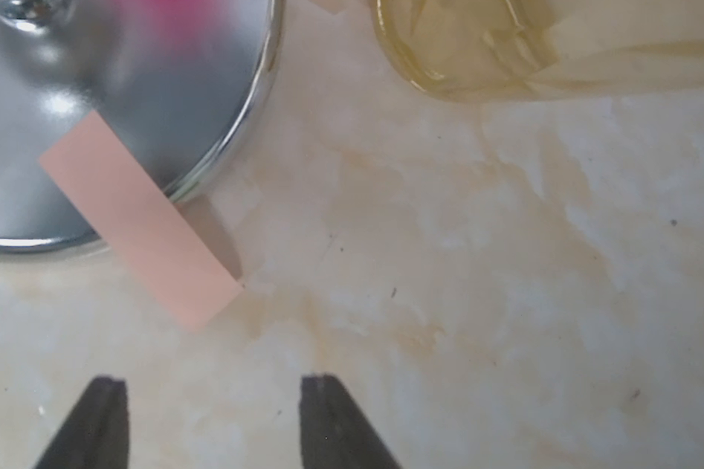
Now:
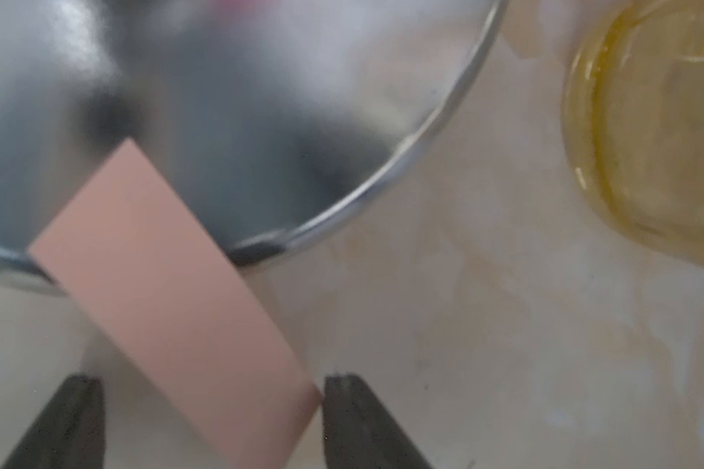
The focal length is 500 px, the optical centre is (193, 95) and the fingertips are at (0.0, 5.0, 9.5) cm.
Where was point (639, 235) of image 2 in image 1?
[463, 97]
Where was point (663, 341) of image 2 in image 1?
[514, 163]
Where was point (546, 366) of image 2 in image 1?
[427, 208]
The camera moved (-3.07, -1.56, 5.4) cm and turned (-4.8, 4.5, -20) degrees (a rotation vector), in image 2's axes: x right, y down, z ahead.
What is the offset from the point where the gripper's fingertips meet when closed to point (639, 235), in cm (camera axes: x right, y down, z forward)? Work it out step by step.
Match in image 1: (463, 97)
Lens distortion: small
Corrected for the turn = (463, 97) rotated by (4.8, -4.5, 20) degrees = (405, 139)
Shift in x = 405 - 639 = -234 px
Pixels from centre = 405 - 193 = 212 px
Depth = (focal length * move right - pixels from centre * move ahead) / shift = (500 * (-3.07) - 212 * 5.4) / (-234) = (-1535 - 1144.8) / (-234) = -2679.8 / (-234) = 11.5 cm
Right of the camera ~ 10.3 cm
Down from the camera ~ 3.0 cm
From the fingertips = (right, down, depth) - fingertips = (10.3, 3.0, 11.5) - (0.0, 5.0, 9.5) = (10.3, -2.0, 2.0) cm
Would the fingertips close on that exact spot? no
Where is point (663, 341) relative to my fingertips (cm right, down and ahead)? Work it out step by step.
Match in image 1: (514, 163)
Lens distortion: small
Corrected for the turn = (514, 163) rotated by (4.8, -4.5, 20) degrees = (425, 212)
Shift in x = 425 - 663 = -238 px
Pixels from centre = 425 - 193 = 232 px
Depth = (focal length * move right - pixels from centre * move ahead) / shift = (500 * (-3.07) - 232 * 5.4) / (-238) = (-1535 - 1252.8) / (-238) = -2787.8 / (-238) = 11.7 cm
Right of the camera ~ 11.0 cm
Down from the camera ~ 5.4 cm
From the fingertips = (right, down, depth) - fingertips = (11.0, 5.4, 11.7) - (0.0, 5.0, 9.5) = (11.0, 0.4, 2.2) cm
Would the fingertips close on that exact spot? no
